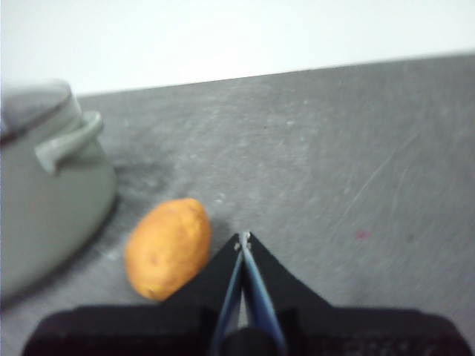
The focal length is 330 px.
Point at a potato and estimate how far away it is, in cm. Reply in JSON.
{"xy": [167, 247], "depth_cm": 25.6}
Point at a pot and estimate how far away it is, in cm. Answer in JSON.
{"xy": [48, 185], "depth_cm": 29.1}
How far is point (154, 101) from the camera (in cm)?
74.3
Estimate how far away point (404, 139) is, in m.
0.41
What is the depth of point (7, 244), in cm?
27.2
